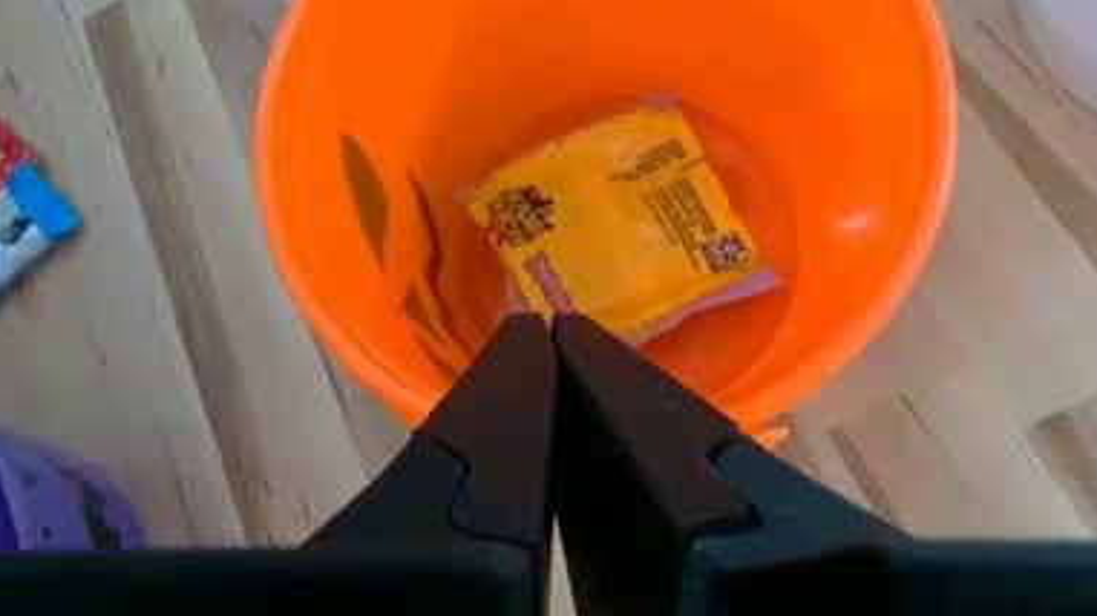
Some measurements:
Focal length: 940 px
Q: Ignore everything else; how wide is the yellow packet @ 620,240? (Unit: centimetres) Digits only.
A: 7.1
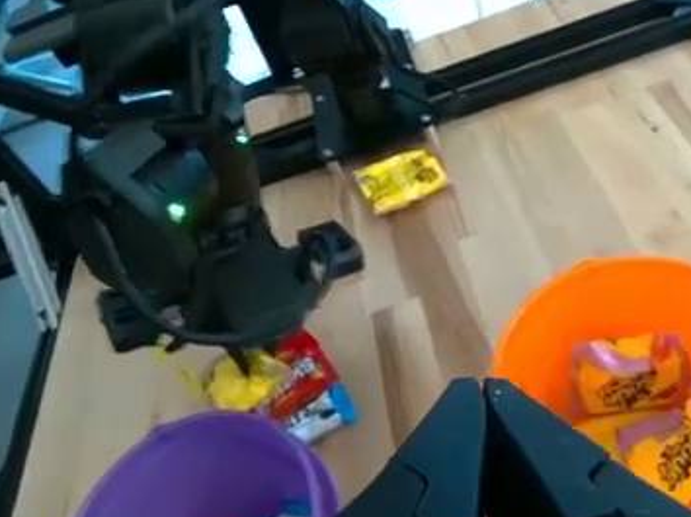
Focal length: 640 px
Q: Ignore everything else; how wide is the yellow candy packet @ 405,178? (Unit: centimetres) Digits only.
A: 8.0
